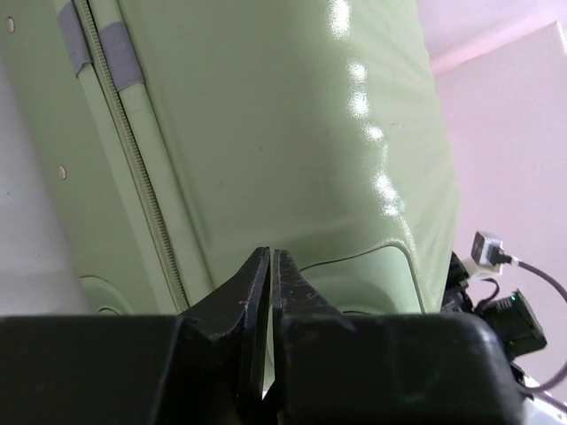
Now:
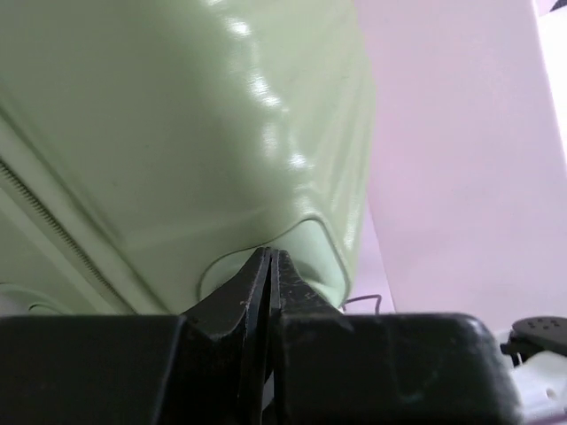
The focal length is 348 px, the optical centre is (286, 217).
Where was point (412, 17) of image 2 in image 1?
[492, 131]
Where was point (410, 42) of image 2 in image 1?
[489, 152]
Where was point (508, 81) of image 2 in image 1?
out of view
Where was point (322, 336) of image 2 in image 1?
on the gripper
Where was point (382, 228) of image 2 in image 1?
hidden
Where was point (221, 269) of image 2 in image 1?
hidden
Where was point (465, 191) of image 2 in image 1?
[546, 294]
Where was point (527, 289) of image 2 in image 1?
out of view
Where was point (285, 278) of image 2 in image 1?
on the gripper
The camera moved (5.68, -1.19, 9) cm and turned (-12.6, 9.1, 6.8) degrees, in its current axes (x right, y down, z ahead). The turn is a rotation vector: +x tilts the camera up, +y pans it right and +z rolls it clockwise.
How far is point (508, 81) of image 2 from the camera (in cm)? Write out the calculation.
Same point in image 1: out of view, so can't triangulate
Depth by eye ≈ 69.9 cm
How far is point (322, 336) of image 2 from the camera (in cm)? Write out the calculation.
Same point in image 1: it moves with the camera, so can't triangulate
Depth by eye ≈ 3.3 cm
